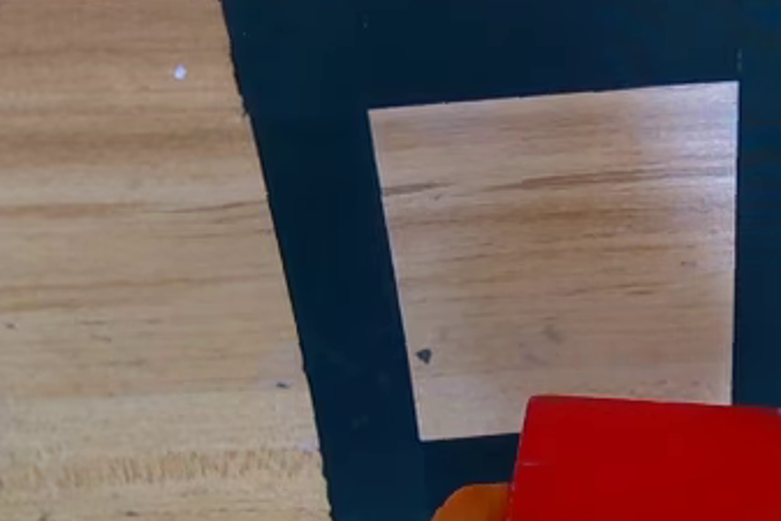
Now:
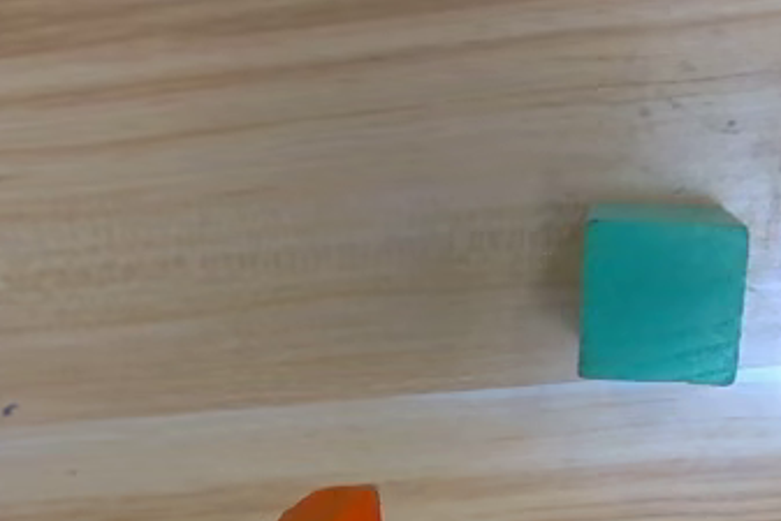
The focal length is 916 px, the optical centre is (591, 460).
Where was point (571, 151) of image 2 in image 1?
out of view
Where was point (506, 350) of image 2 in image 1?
out of view
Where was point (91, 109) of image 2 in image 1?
out of view
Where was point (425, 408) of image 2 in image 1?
out of view
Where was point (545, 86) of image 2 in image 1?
out of view
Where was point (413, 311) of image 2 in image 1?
out of view
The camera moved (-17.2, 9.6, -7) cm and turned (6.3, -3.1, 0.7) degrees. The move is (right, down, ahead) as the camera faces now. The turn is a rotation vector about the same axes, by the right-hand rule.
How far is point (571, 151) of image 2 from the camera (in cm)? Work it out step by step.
Same point in image 1: out of view, so can't triangulate
Depth ≈ 25.3 cm
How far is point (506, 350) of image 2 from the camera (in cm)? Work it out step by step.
Same point in image 1: out of view, so can't triangulate
Depth ≈ 27.4 cm
